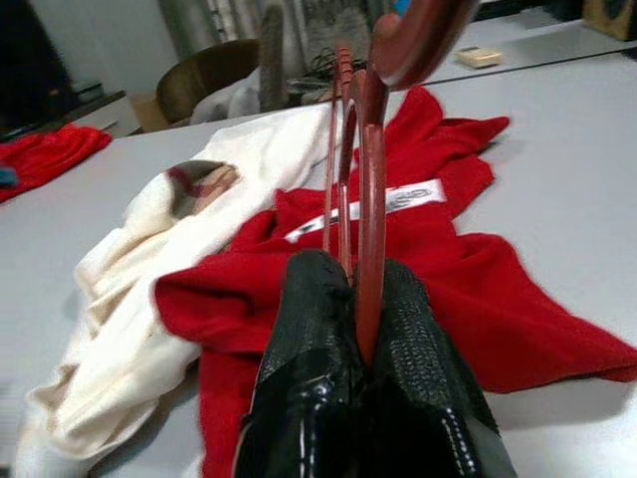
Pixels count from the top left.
**Question:** Tell me the depth offset from the spot at pixel column 525, row 359 to the spot at pixel column 496, row 193. [centimeters]
**Answer:** Approx. 16.4 centimetres

**Question:** Tell me the depth offset from the spot at pixel column 411, row 296 to the spot at pixel column 439, row 221. [centimeters]
**Answer:** Approx. 20.0 centimetres

**Question:** Tell me the depth offset from the spot at pixel column 229, row 280 to the spot at pixel column 456, row 73. [centimeters]
**Answer:** Approx. 50.5 centimetres

**Question:** Give me the range from the camera to the spot at pixel column 523, row 204. [centimeters]
**Answer:** Approx. 33.0 centimetres

**Question:** Please determine how far apart the spot at pixel column 456, row 73 and the spot at pixel column 411, row 296 are. [centimeters]
**Answer:** Approx. 73.6 centimetres

**Question:** how far is the spot at pixel column 525, row 359 from the spot at pixel column 439, row 221 in real life
[centimeters]
**Answer:** Approx. 10.9 centimetres

**Question:** How long would a straight line from the spot at pixel column 229, row 280 to the spot at pixel column 496, row 193 be, in centimeters?
**Answer:** Approx. 25.7 centimetres

